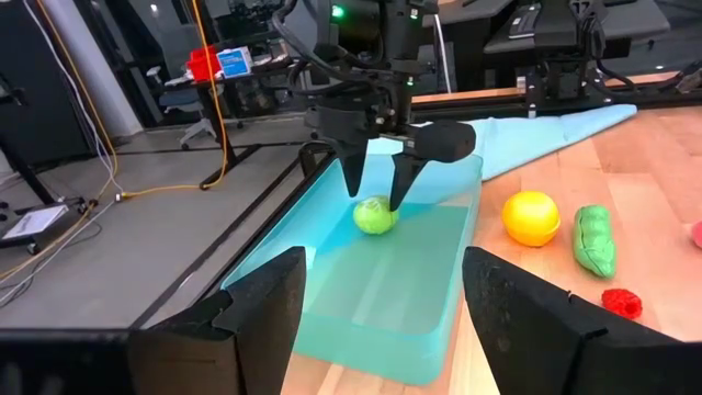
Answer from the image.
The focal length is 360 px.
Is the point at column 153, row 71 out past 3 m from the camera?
yes
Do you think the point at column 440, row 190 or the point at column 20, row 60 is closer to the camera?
The point at column 440, row 190 is closer to the camera.
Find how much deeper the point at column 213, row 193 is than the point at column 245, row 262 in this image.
About 2.30 m further away.
